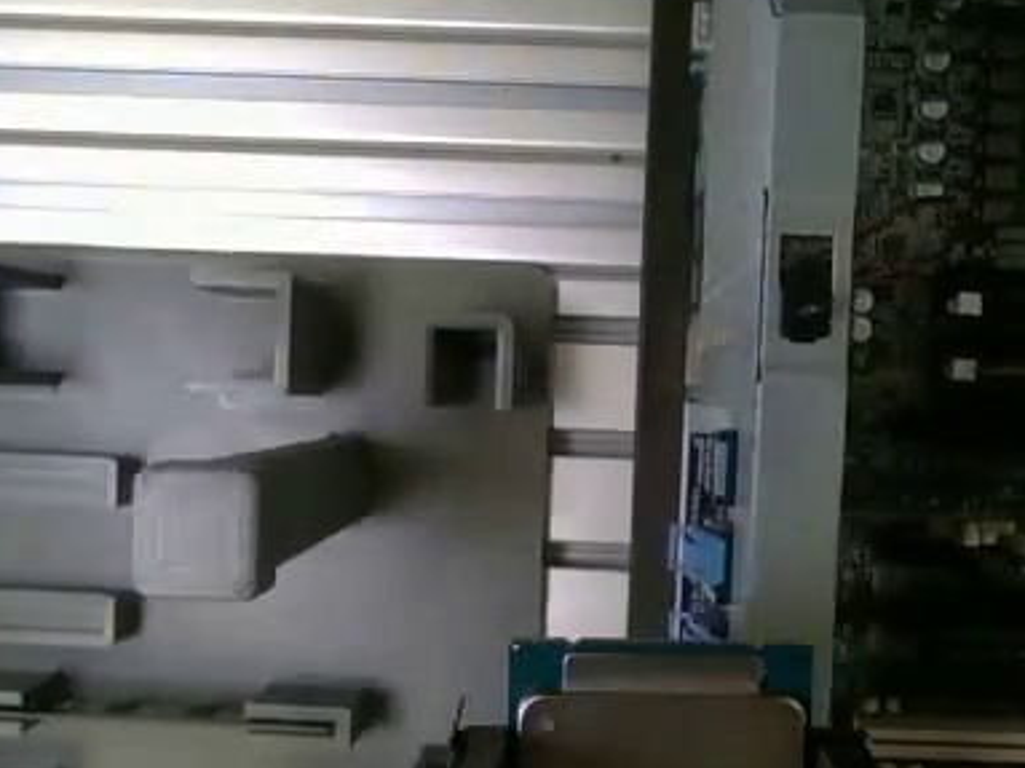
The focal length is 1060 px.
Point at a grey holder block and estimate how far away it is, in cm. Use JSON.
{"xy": [220, 523], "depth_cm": 22.7}
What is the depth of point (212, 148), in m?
0.367
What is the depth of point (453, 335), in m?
0.334
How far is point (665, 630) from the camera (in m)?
0.356
